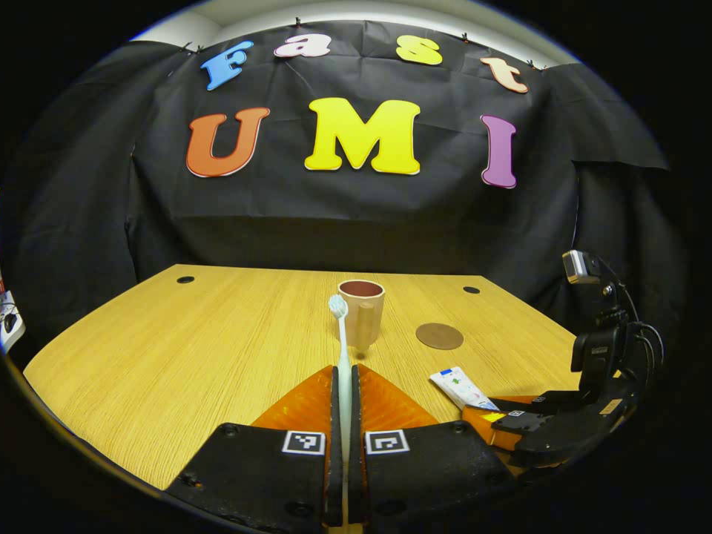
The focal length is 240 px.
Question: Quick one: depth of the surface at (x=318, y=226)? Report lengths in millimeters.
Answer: About 658 millimeters.

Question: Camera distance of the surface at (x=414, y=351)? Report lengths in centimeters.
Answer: About 34.7 centimeters.

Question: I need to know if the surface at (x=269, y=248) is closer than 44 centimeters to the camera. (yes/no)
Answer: No.

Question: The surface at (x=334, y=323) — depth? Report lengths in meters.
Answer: About 0.413 meters.

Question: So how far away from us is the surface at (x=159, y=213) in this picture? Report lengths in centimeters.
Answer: About 57.5 centimeters.

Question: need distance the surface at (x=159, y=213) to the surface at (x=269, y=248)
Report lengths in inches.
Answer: About 17.4 inches.

